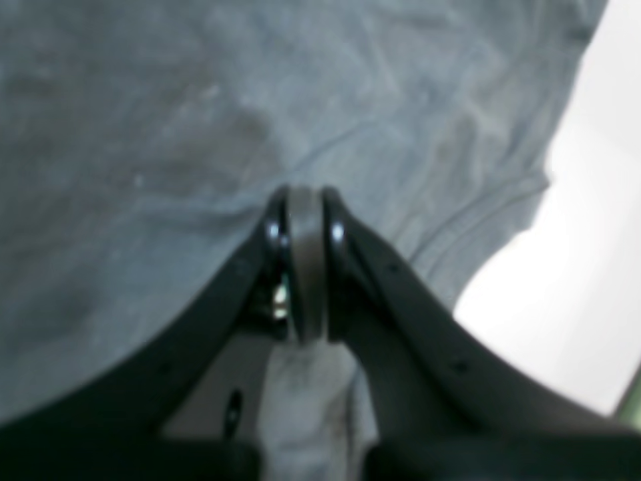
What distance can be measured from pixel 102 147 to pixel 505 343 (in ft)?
0.677

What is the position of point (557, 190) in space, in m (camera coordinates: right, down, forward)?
(0.126, -0.027, 0.196)

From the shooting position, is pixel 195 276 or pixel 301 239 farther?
pixel 195 276

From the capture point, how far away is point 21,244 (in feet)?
0.362

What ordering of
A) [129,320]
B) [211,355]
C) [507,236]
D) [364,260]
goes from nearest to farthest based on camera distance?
[211,355] → [364,260] → [129,320] → [507,236]

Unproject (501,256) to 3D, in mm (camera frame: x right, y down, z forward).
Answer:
(92, 8, 186)

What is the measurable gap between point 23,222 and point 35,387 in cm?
5.3

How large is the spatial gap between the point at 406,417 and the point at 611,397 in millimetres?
269

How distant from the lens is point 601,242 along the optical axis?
21.9 centimetres

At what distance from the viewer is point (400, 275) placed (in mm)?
79

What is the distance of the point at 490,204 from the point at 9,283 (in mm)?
186

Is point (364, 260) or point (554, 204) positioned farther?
point (554, 204)

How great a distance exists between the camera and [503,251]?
18.6 centimetres

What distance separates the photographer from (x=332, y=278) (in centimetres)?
9.5

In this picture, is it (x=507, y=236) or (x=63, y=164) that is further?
(x=507, y=236)

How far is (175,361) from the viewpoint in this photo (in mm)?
57

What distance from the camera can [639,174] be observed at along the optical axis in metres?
0.224

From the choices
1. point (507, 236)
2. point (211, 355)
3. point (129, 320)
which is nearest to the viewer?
point (211, 355)

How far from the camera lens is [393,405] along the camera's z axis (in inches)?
2.91

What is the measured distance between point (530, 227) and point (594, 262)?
0.065 m

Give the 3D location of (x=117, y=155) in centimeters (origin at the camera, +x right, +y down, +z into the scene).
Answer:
(-6.6, -2.8, 11.8)

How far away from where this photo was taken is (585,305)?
22.2 cm

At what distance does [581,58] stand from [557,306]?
0.439ft
